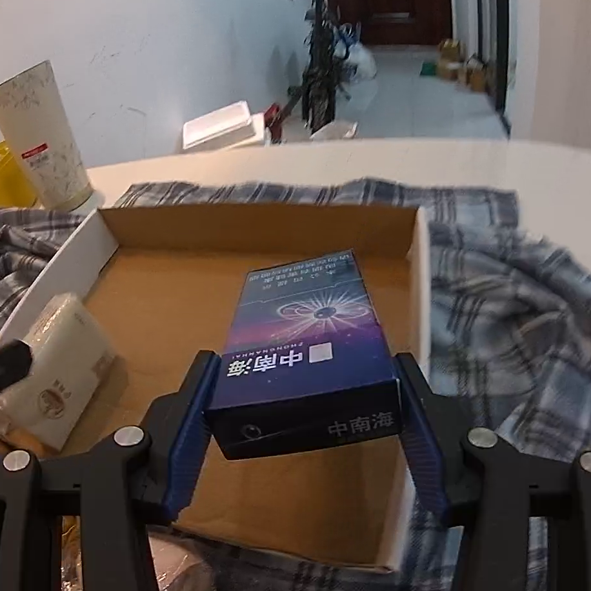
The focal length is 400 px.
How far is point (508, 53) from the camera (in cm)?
185.7
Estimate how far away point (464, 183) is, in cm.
31.4
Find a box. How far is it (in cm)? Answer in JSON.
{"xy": [307, 370], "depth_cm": 9.7}
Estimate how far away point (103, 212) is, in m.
0.276
